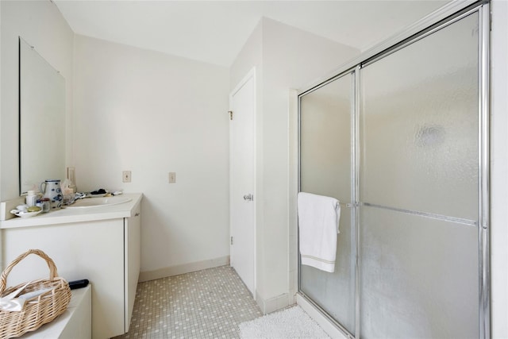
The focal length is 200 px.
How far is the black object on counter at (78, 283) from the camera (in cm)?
111.7
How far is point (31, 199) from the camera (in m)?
1.141
